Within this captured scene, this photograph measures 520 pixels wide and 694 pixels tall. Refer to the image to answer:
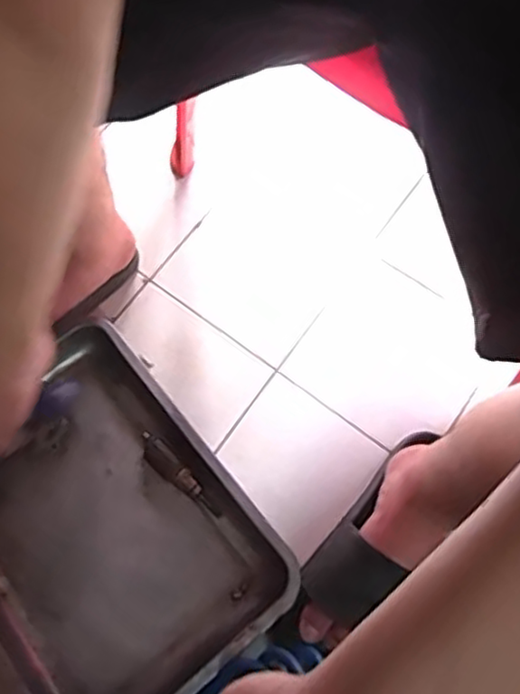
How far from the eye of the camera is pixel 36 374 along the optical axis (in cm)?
48.8

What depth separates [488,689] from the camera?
20.6 cm

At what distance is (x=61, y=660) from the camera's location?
70.9 centimetres

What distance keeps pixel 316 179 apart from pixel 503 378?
0.35 m

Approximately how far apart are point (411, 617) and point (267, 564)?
53.3cm

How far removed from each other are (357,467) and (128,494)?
0.861ft

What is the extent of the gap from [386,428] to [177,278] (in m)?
0.32

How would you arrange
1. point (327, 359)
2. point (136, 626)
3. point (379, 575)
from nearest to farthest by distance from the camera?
point (379, 575) → point (136, 626) → point (327, 359)

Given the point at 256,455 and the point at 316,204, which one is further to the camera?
the point at 316,204

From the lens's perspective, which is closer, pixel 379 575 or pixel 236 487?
pixel 379 575

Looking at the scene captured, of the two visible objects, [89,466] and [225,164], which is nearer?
[89,466]

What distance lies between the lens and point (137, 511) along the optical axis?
77.2 cm

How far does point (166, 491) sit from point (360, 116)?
56.2 centimetres

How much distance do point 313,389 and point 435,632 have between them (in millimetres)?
605

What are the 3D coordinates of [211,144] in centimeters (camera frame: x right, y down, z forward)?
(-6.7, -27.8, 90.5)

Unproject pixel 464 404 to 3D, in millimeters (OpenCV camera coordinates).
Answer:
(237, 66, 809)

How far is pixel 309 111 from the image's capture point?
0.92 m

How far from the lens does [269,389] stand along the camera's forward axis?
81.4 cm

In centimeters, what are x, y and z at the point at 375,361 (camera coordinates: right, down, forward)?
(14.0, 1.6, 83.7)

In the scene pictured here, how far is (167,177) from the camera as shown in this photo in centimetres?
93.2

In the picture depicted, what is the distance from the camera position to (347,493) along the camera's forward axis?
30.33 inches

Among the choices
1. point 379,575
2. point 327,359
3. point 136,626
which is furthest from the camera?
point 327,359

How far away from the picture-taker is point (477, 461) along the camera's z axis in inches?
23.84
